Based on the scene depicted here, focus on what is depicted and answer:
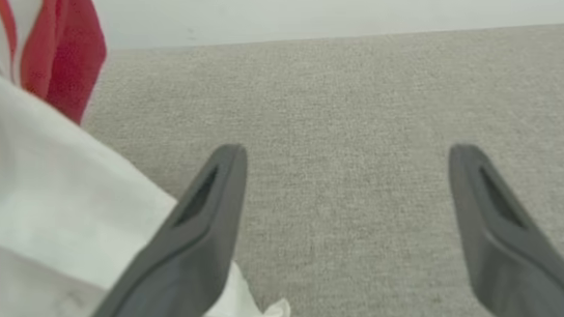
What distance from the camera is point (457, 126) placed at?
268mm

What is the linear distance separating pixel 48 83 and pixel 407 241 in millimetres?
144

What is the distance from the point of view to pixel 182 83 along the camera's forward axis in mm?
342

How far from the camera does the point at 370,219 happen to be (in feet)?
0.72

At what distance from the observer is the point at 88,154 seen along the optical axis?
15.2 cm

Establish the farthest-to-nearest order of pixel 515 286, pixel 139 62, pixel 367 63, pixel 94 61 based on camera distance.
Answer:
pixel 139 62 > pixel 367 63 > pixel 94 61 > pixel 515 286

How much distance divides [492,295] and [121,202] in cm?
11.2

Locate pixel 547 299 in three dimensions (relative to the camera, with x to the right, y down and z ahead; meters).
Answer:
(0.037, 0.020, 0.068)

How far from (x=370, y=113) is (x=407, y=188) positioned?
0.07m

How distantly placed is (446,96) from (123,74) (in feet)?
0.73

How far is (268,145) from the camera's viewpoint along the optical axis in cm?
27.1

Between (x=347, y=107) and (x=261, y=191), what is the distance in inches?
3.32

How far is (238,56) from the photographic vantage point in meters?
0.39

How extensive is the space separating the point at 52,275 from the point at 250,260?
8.0cm

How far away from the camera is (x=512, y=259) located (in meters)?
0.07

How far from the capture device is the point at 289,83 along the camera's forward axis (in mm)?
327

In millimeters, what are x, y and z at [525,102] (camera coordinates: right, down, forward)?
(144, -33, 283)

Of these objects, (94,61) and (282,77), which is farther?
(282,77)

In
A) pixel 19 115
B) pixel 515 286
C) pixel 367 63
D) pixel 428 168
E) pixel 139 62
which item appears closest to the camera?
pixel 515 286

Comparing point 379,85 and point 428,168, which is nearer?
point 428,168

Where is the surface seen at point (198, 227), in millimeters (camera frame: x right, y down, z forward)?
(-14, 11, 87)

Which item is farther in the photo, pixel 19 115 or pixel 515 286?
pixel 19 115

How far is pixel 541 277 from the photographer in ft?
0.23
